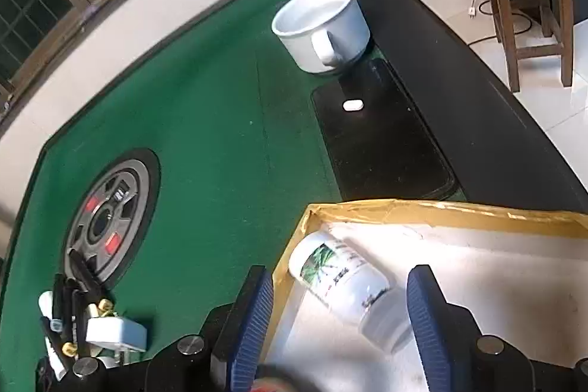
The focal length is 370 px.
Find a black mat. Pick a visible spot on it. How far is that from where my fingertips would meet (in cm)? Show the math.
Where the fingertips would meet: at (337, 285), depth ≈ 12.9 cm
Black mat: at (380, 138), depth ≈ 28.6 cm
Ahead = object depth - fingertip depth = 28.6 - 12.9 = 15.7 cm
Right of the fingertips ≈ 3.5 cm
Down from the fingertips ≈ -7.3 cm
Total distance = sqrt(ahead^2 + right^2 + down^2) = sqrt(15.7^2 + 3.5^2 + (-7.3)^2) = 17.7 cm
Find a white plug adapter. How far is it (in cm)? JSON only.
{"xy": [117, 332], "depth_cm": 24.9}
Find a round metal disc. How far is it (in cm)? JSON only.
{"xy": [110, 220], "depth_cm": 40.4}
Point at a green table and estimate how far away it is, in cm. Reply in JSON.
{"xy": [191, 114], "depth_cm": 44.5}
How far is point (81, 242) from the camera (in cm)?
40.9
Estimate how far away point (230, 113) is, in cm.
40.6
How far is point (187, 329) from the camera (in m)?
0.271
